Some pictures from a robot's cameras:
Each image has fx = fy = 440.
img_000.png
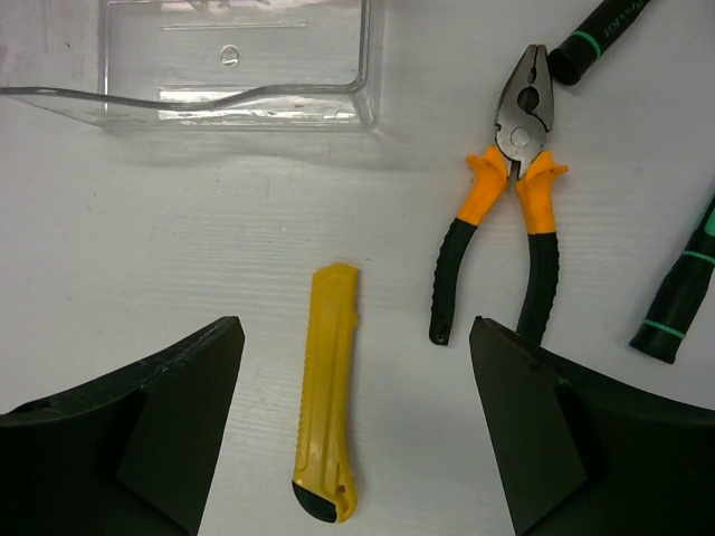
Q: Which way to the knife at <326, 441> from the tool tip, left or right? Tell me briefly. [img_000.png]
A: Should be left.
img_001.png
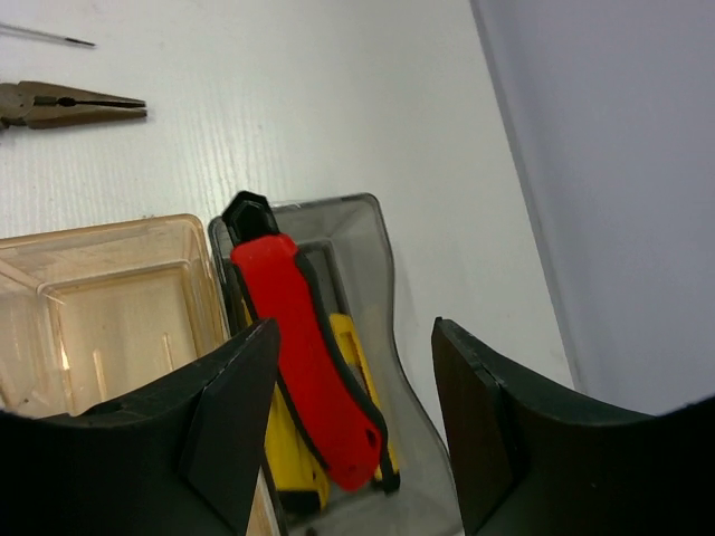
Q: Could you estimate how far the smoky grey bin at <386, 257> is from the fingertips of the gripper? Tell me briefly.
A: My estimate: 7.1 centimetres.
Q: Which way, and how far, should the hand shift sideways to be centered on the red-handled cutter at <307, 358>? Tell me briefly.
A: 2.1 centimetres to the left or so.
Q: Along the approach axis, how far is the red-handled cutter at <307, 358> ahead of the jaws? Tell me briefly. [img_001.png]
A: About 1.6 centimetres along the axis.
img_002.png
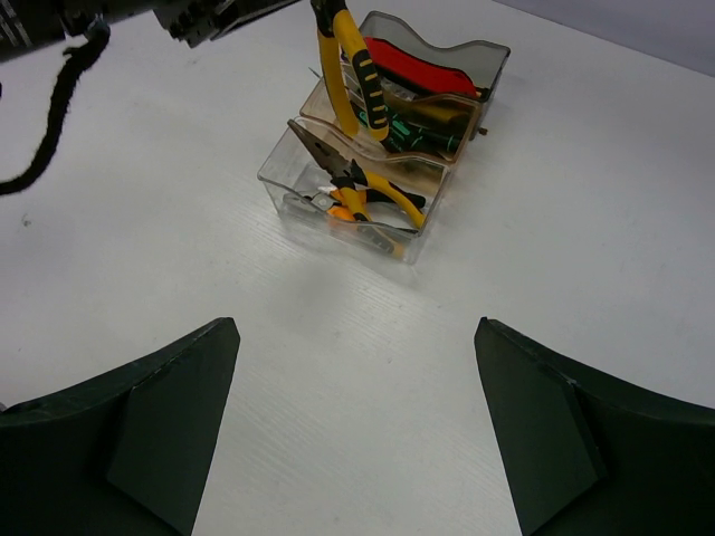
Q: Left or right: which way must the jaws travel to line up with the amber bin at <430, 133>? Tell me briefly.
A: Right for the amber bin at <430, 133>.
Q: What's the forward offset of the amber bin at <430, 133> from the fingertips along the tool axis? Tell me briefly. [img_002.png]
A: Around 32.8 centimetres forward.
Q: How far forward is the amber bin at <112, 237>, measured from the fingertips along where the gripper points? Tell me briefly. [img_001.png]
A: 3.6 centimetres in the pointing direction.
